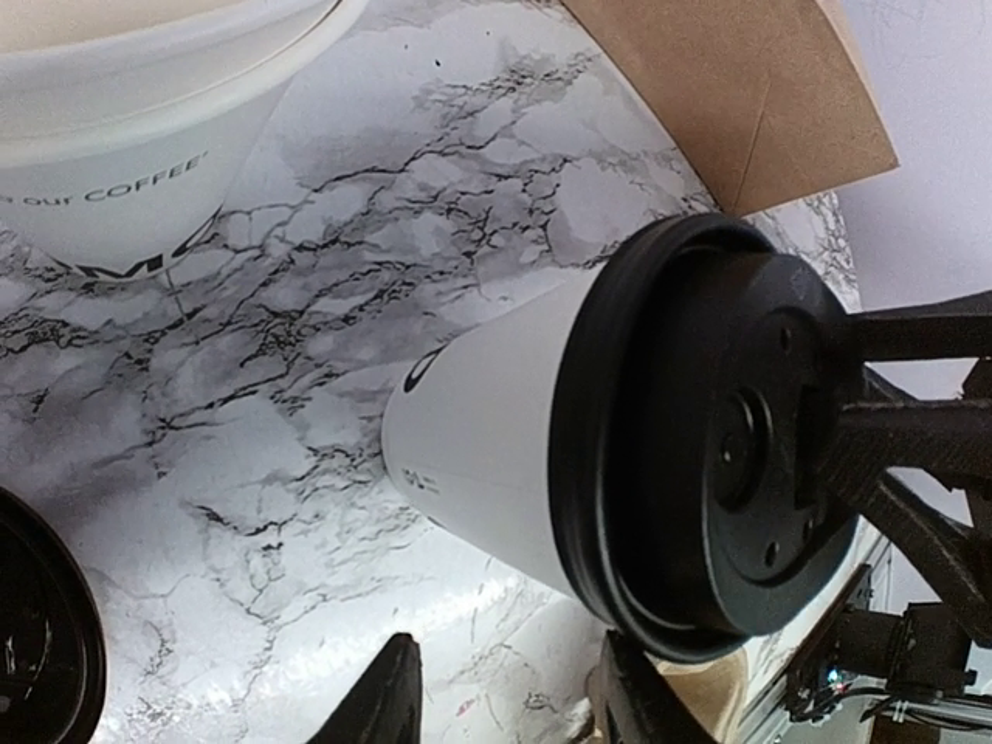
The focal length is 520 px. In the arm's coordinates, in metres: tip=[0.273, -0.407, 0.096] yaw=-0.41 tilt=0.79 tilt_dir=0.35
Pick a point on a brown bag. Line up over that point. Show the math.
Brown bag: pixel (755, 84)
Spot straight below the gripper: (360, 562)
Error right in the image ≈ 0.176 m
Error up in the image ≈ 0.218 m
Image right, in the arm's axes = (cos(yaw), sin(yaw)) = (cos(-0.41), sin(-0.41)) = (0.917, -0.399)
Image up, in the arm's axes = (-sin(yaw), cos(yaw)) = (0.399, 0.917)
Move = error right × image right + error up × image up = 0.176 × (0.917, -0.399) + 0.218 × (0.399, 0.917) = (0.248, 0.130) m
Goal = tip + move = (0.273, -0.407) + (0.248, 0.130) = (0.521, -0.277) m
Length of the move = √(0.248² + 0.130²) = 0.280 m
Lined up before moving (within 0.02 m)? 0.280 ≥ 0.02, so no
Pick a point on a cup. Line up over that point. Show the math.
Cup: pixel (121, 197)
Spot straight below the gripper: (360, 562)
Error right in the image ≈ -0.069 m
Error up in the image ≈ 0.078 m
Image right, in the arm's axes = (cos(yaw), sin(yaw)) = (cos(-0.41), sin(-0.41)) = (0.917, -0.399)
Image up, in the arm's axes = (-sin(yaw), cos(yaw)) = (0.399, 0.917)
Move = error right × image right + error up × image up = -0.069 × (0.917, -0.399) + 0.078 × (0.399, 0.917) = (-0.032, 0.099) m
Goal = tip + move = (0.273, -0.407) + (-0.032, 0.099) = (0.241, -0.308) m
Length of the move = √((-0.032)² + 0.099²) = 0.104 m
Lined up before moving (within 0.02 m)? 0.104 ≥ 0.02, so no
